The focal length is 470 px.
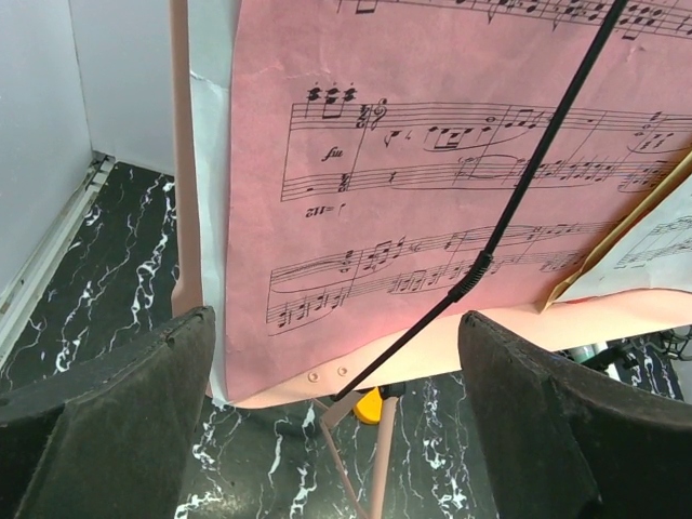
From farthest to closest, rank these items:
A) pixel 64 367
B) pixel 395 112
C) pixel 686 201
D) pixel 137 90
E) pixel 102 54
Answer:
pixel 137 90 → pixel 102 54 → pixel 64 367 → pixel 686 201 → pixel 395 112

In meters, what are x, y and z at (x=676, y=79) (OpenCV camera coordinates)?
(0.103, -0.056, 0.145)

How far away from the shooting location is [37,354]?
570mm

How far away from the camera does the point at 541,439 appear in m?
0.089

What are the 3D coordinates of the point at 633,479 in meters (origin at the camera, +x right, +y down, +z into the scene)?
(0.038, 0.029, 0.061)

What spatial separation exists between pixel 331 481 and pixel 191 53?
1.970ft

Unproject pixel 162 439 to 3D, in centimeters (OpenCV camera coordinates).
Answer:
(-4.2, 4.2, 10.7)

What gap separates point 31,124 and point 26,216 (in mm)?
127

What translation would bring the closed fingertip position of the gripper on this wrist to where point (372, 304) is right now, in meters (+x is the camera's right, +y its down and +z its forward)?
(0.014, -0.001, 0.042)

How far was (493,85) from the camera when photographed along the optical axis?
0.127 metres

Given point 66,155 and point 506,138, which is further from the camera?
point 66,155

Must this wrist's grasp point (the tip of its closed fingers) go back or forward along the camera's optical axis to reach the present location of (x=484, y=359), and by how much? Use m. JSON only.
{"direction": "back", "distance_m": 0.026}

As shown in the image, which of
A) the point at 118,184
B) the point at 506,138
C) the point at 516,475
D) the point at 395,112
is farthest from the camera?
the point at 118,184

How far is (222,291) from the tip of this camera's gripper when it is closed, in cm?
3.6

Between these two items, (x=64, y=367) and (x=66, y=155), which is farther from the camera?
(x=66, y=155)

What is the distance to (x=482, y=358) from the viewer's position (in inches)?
4.89

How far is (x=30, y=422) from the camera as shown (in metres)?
0.062

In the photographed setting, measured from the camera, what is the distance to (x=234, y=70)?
0.099 meters

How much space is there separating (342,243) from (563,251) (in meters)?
0.122

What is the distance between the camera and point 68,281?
0.632m

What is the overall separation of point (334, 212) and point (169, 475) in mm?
83

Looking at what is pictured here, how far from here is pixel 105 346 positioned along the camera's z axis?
0.600 metres

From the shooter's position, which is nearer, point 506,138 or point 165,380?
point 165,380

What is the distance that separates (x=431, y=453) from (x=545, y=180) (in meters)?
0.582

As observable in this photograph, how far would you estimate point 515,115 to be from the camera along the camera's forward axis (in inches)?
5.46

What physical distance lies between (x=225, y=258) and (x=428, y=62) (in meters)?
0.076

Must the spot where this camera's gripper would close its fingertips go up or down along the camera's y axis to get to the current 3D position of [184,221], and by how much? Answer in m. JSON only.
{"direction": "up", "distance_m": 0.031}
